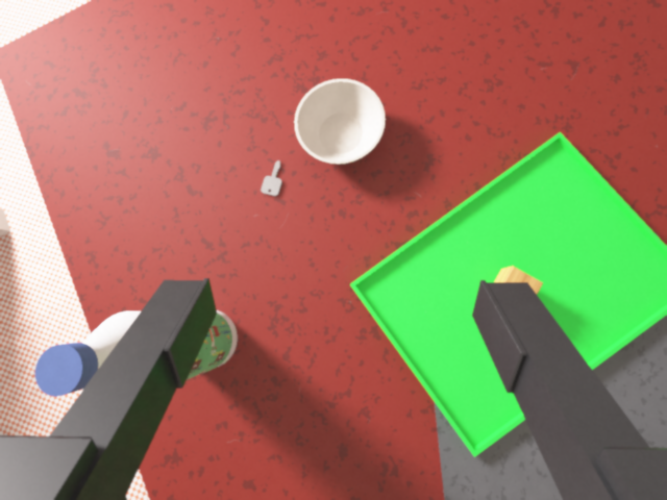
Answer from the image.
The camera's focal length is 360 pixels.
closest to end effector among the spot at pixel column 295, row 76 and the tray at column 540, row 238: the tray at column 540, row 238
the bowl at column 339, row 121 fingertip range: 37.3 cm
the key at column 272, row 182 approach depth from the fingertips: 32.8 cm
the key at column 272, row 182 L/R of the fingertips: left
the spot at pixel column 329, row 201 lateral position vs fingertips: 1.6 cm to the left
fingertips → the spot at pixel column 564, row 138: 41.6 cm
